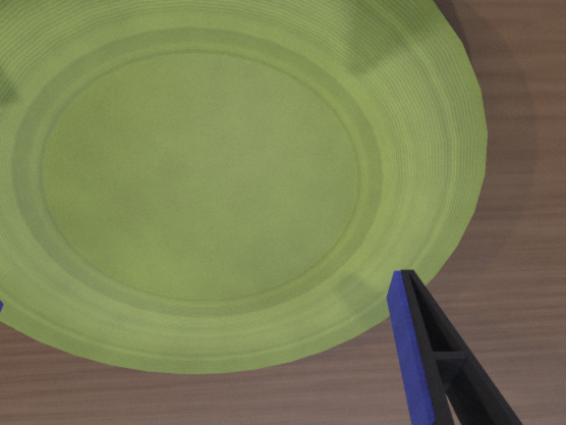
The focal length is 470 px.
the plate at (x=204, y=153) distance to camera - 16.3 cm
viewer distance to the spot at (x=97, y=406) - 27.3 cm
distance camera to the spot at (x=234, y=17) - 12.9 cm
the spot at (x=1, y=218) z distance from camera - 16.5 cm
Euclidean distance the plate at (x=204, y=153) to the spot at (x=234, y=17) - 5.0 cm
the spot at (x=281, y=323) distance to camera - 22.0 cm
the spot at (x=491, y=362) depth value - 28.4 cm
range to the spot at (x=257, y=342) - 22.5 cm
